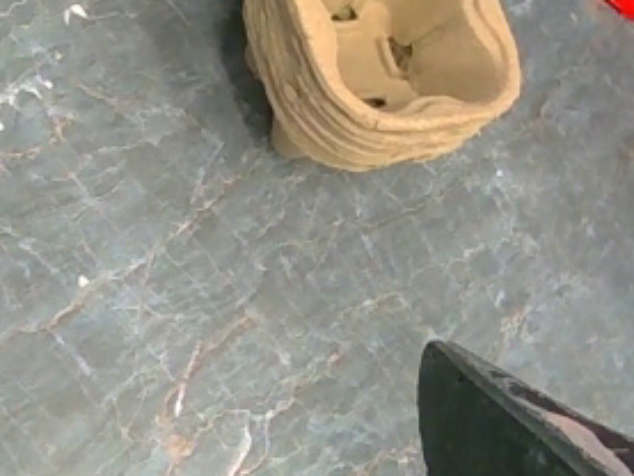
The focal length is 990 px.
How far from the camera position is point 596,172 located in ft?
1.915

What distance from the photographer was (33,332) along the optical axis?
382 millimetres

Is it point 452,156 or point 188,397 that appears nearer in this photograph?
point 188,397

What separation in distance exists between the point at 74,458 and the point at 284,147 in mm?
176

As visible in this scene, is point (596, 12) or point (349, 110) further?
point (596, 12)

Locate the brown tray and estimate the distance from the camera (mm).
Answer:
(349,110), 398 mm

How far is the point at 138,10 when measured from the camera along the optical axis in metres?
0.459

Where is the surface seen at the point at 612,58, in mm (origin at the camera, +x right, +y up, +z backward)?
(170, 106, -625)

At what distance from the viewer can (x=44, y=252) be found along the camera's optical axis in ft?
1.296

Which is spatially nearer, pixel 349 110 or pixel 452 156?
pixel 349 110

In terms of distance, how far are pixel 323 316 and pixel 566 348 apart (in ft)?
0.467

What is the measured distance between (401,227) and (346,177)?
0.121 ft

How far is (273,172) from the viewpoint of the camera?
0.469m

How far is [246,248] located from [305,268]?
0.031 metres

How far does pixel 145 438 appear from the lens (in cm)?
39.4

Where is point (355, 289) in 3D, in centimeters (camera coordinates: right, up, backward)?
(1.6, -2.4, -47.2)

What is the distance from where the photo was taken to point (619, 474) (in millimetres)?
99

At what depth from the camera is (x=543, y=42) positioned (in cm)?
59.8
